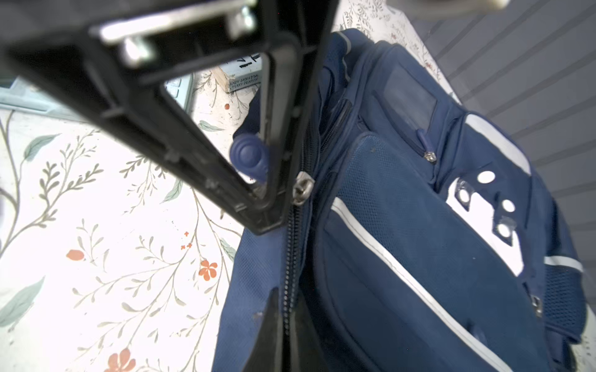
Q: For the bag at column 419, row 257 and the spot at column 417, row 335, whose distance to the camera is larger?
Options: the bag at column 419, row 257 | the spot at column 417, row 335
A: the bag at column 419, row 257
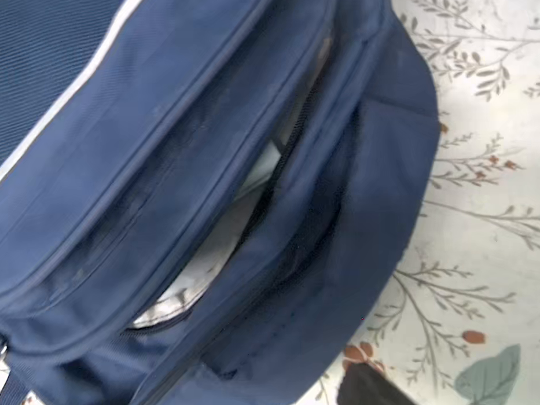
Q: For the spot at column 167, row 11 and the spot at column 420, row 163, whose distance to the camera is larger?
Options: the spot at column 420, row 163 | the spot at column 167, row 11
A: the spot at column 420, row 163
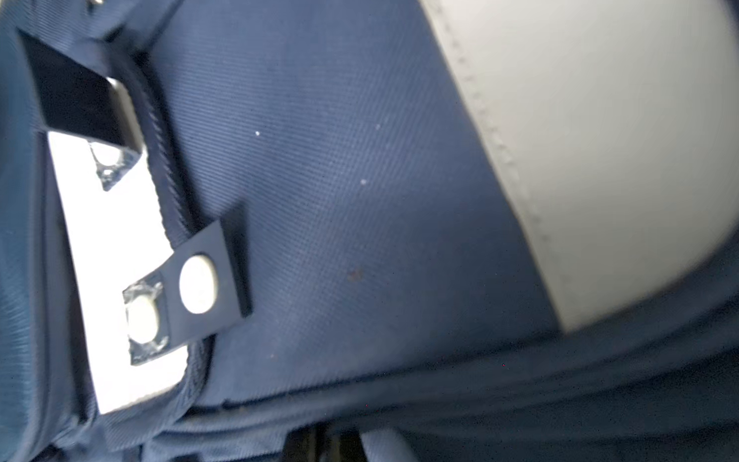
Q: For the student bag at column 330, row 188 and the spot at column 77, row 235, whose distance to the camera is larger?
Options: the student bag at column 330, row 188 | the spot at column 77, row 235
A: the spot at column 77, row 235
